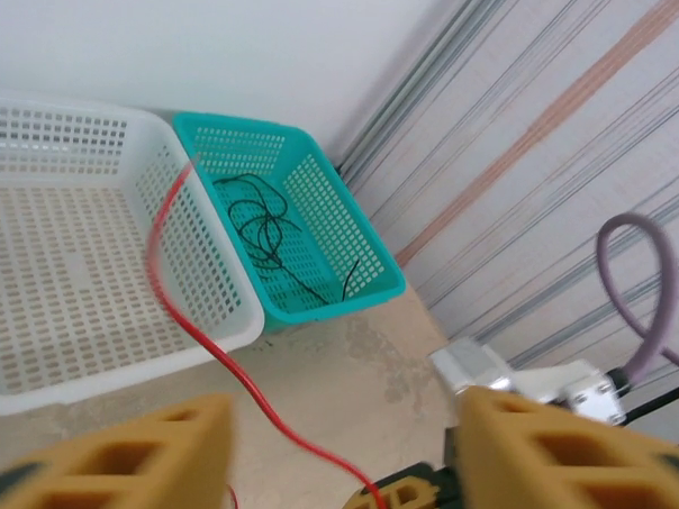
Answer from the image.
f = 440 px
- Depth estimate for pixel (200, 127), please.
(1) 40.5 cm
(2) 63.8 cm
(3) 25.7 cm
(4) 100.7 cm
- (2)
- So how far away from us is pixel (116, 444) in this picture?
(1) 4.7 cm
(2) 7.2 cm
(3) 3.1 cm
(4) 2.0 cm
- (2)
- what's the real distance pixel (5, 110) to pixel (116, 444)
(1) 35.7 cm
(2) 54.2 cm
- (2)
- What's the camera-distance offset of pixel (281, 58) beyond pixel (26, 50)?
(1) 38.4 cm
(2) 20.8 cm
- (2)
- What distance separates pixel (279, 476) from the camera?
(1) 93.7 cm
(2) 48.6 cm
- (2)
